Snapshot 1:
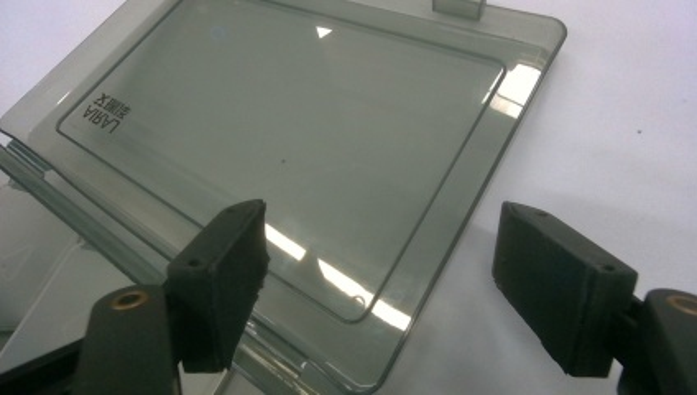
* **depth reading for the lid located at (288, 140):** 152 mm.
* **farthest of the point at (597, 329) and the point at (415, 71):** The point at (415, 71).
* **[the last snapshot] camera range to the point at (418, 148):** 134 mm.
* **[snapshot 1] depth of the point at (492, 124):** 129 mm.
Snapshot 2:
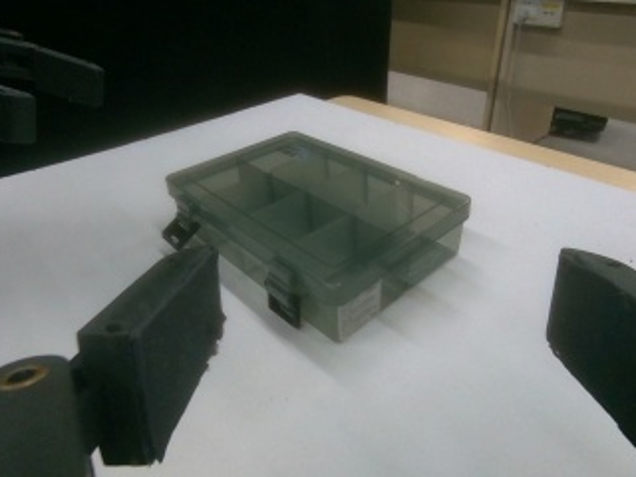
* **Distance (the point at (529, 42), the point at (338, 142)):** 1418 mm.
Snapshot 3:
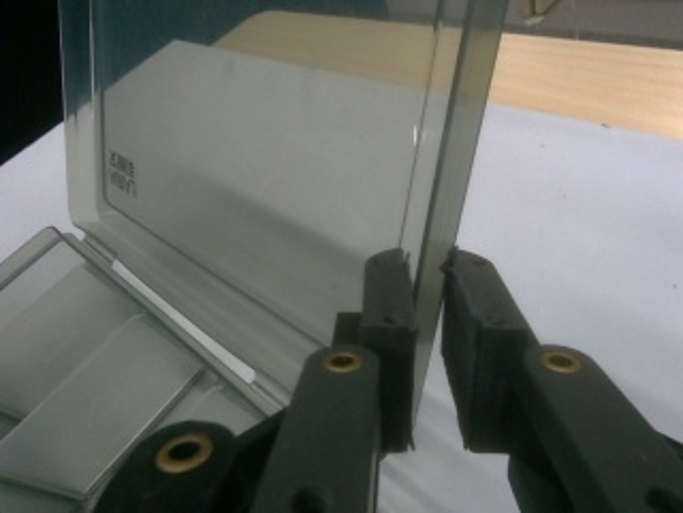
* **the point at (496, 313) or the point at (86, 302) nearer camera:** The point at (496, 313).
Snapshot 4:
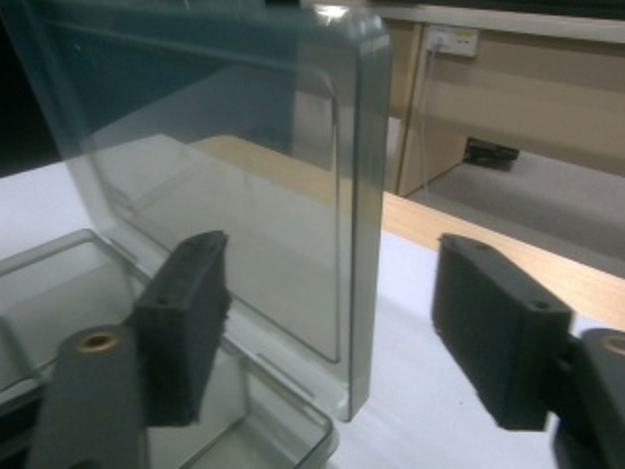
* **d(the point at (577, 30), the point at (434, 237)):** 1167 mm.
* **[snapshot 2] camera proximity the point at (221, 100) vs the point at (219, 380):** The point at (219, 380).
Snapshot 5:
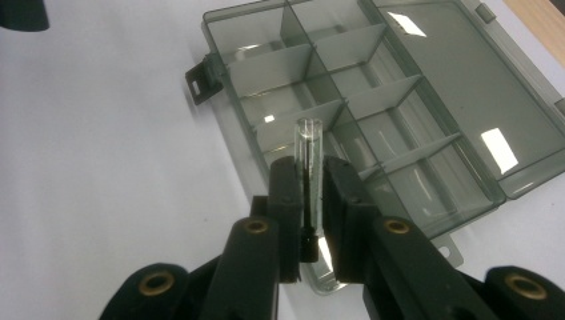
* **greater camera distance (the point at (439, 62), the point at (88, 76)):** The point at (439, 62).
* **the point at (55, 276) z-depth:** 170 mm.
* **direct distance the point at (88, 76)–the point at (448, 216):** 289 mm.
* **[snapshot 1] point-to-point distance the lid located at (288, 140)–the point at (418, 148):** 55 mm.
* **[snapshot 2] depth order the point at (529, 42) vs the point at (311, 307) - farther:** The point at (529, 42).
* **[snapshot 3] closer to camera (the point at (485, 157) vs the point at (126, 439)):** The point at (126, 439).
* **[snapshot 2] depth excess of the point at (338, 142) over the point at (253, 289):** 206 mm.
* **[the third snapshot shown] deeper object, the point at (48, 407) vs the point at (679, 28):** The point at (679, 28).
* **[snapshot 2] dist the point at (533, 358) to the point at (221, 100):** 960 mm.
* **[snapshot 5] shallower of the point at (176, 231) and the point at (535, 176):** The point at (176, 231).
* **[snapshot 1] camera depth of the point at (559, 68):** 127 mm.
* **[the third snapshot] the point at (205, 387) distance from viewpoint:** 187 mm.
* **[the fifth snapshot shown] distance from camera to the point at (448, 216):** 209 mm.
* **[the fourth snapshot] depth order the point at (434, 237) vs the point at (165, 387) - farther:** The point at (434, 237).
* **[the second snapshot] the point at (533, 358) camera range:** 233 mm.
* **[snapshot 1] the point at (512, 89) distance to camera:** 130 mm.
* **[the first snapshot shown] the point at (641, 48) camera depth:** 121 mm.
